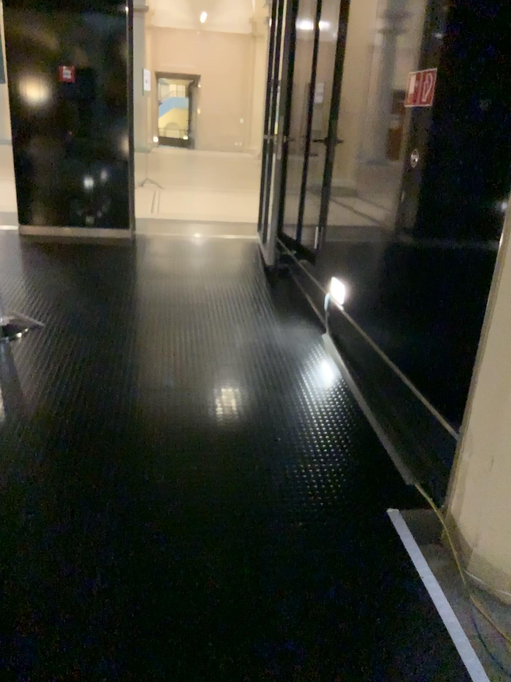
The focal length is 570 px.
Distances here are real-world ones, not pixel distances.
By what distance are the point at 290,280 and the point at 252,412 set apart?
7.19 feet

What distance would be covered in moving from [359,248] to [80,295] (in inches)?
81.1

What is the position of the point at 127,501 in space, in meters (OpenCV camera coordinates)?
(-0.49, 0.65, 2.22)

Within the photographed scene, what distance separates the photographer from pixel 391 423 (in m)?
2.79

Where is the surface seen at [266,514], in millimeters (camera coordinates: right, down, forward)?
(45, 694, 2201)

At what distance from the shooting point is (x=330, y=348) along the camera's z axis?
362 cm

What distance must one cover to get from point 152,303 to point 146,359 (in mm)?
899

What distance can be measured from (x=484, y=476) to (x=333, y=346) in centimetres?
169

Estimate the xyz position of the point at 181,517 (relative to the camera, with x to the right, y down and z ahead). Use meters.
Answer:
(-0.28, 0.69, 2.15)

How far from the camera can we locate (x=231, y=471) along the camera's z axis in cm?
243

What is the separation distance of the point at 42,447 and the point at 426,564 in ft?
5.38

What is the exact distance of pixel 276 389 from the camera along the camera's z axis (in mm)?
3111

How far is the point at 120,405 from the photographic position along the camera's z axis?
285 centimetres

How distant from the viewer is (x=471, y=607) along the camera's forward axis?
2.08 meters

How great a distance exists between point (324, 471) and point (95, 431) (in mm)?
1055

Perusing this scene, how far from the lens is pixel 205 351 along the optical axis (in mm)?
3471

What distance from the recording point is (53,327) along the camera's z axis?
3.69 metres

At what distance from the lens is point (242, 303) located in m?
4.31
